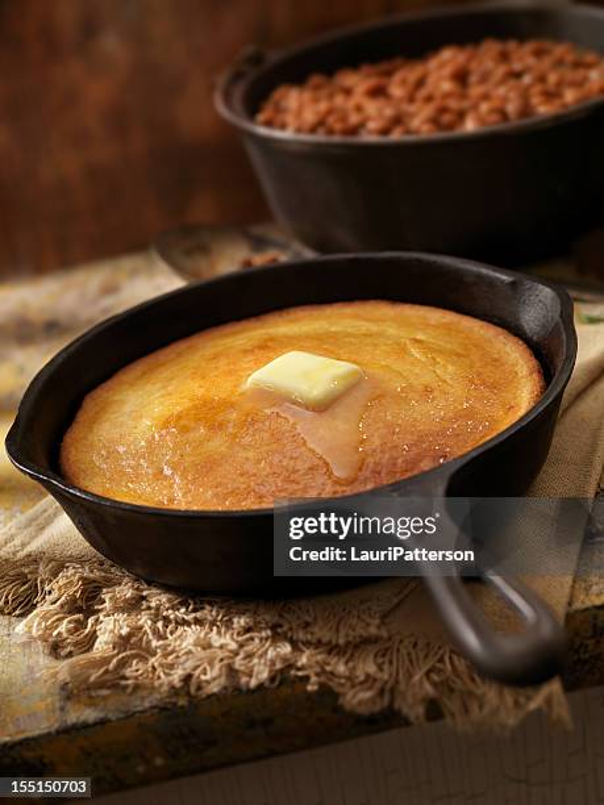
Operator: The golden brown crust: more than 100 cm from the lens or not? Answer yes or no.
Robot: No.
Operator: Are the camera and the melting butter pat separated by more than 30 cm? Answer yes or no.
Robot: Yes.
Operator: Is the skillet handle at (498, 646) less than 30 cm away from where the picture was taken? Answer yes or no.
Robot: No.
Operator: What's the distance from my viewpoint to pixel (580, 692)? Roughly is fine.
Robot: 75 cm.
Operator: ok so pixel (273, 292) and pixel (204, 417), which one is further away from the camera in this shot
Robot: Pixel (273, 292).
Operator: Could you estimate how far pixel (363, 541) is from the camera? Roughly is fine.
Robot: 70 cm.
